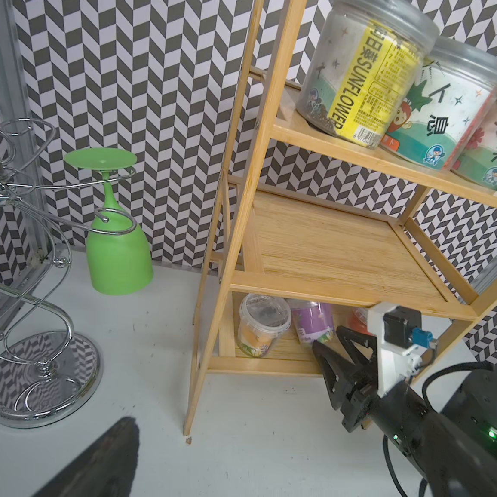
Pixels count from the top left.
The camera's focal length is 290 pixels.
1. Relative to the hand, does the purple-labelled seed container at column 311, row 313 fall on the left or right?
right
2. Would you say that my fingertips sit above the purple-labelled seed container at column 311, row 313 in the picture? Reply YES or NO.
NO
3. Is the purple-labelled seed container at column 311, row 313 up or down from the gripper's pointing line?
down
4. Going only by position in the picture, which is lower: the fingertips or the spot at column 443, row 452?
the spot at column 443, row 452
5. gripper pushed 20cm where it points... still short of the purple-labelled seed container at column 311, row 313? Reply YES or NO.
YES
